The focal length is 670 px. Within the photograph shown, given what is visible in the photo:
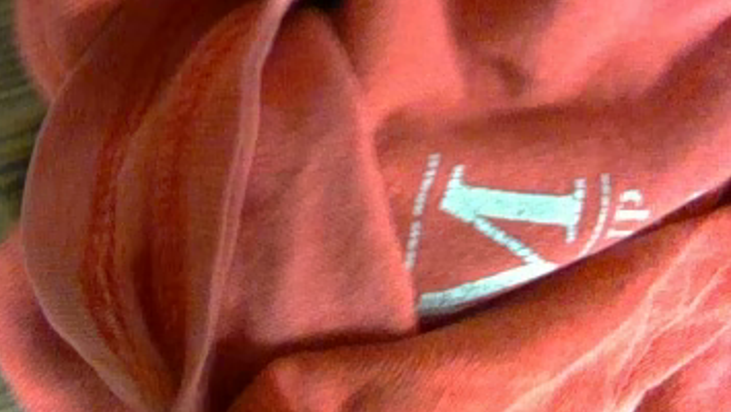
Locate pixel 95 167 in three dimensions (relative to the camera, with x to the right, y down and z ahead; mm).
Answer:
(-39, -6, 93)

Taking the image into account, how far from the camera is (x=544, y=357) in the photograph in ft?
0.392

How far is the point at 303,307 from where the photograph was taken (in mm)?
101

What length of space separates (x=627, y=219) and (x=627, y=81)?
2.5 cm

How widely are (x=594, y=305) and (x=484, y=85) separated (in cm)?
4.5

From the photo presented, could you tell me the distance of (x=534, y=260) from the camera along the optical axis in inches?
4.52

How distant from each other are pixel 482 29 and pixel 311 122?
3.4 cm

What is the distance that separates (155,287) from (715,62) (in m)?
0.109

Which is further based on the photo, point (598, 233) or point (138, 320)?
point (598, 233)

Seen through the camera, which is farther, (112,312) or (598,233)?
(598,233)

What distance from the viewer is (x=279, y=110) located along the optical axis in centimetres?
9.4

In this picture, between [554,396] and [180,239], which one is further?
[554,396]

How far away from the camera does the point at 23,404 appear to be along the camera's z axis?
111 millimetres

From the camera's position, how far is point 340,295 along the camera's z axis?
0.103m

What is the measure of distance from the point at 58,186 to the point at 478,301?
70 millimetres

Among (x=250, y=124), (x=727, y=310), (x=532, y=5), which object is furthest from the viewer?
(x=727, y=310)

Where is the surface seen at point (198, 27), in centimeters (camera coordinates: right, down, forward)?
(-2.4, -2.6, 9.5)

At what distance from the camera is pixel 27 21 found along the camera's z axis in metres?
0.097

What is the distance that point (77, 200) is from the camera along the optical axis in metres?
0.092

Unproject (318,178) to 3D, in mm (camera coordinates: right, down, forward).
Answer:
(-7, -4, 98)

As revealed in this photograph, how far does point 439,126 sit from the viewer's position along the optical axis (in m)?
0.109

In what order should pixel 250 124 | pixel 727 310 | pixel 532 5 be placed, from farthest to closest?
pixel 727 310 → pixel 532 5 → pixel 250 124

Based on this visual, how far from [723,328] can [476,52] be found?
8.6 cm
